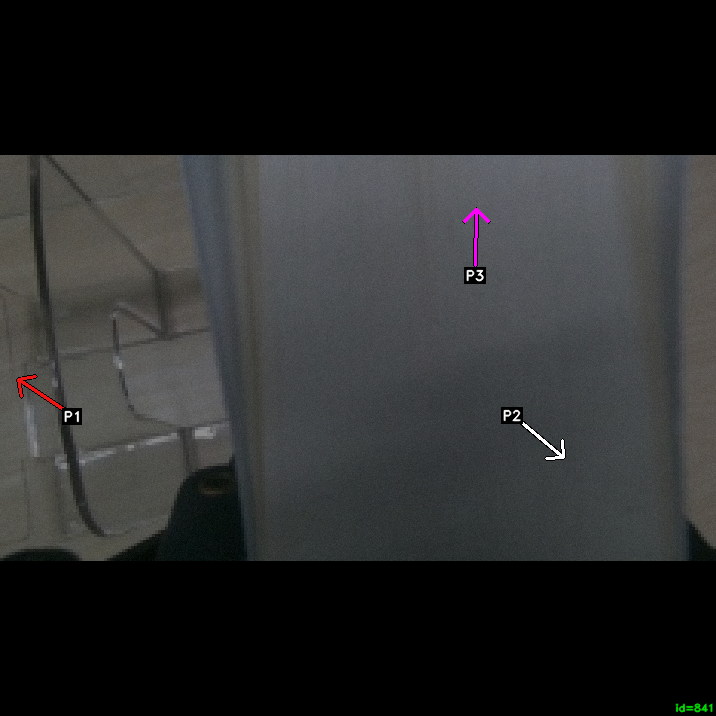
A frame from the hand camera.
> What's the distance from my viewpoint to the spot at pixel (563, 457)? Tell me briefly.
2.3 inches or so.
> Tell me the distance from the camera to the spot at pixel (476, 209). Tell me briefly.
Approximately 2.3 inches.
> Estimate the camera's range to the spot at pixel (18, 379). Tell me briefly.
About 10.8 inches from the camera.
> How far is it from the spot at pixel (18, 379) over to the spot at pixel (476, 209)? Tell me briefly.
~11.9 inches
